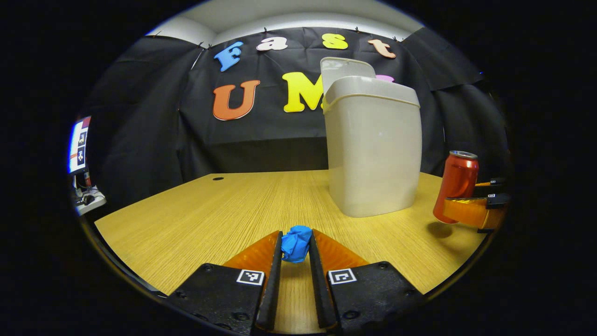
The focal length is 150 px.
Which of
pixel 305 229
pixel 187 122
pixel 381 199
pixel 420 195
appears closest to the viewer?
pixel 305 229

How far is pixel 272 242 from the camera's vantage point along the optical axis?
0.380 ft

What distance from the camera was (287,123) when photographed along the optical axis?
71.2 centimetres

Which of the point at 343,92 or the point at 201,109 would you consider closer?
the point at 343,92

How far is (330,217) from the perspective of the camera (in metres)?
0.252

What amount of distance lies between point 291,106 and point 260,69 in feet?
1.193

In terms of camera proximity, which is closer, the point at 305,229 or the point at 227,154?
the point at 305,229

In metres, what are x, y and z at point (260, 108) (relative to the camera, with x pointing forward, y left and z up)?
(0.703, 0.189, 0.371)

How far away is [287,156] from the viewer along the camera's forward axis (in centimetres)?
73.0

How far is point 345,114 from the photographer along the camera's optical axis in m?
0.207

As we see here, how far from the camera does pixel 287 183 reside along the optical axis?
1.665ft

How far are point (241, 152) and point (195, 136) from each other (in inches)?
12.73

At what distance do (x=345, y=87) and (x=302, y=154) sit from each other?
544 mm

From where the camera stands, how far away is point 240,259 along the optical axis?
0.083 m

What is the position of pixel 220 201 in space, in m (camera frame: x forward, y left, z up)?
(0.332, 0.192, -0.088)

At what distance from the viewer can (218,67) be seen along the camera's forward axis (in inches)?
25.56

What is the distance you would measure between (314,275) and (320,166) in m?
0.685

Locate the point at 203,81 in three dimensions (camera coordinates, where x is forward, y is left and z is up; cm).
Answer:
(64.7, 60.1, 65.3)

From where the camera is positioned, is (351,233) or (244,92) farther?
(244,92)

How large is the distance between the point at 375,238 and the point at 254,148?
2.239 ft

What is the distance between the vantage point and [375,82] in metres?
0.176

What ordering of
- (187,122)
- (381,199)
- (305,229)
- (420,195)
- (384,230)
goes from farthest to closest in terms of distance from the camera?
(187,122) → (420,195) → (381,199) → (384,230) → (305,229)

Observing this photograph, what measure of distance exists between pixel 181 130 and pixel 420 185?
3.919 feet
